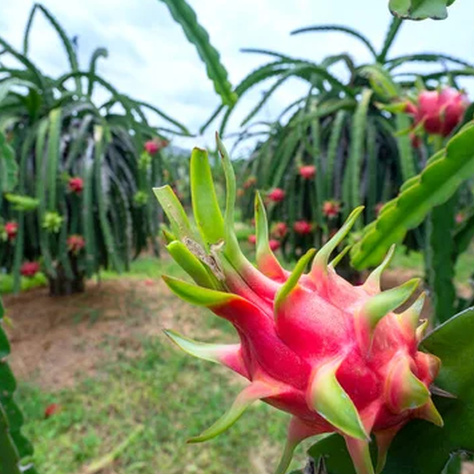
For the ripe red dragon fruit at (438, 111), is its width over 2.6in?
Yes
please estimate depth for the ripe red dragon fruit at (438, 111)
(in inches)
36.2in
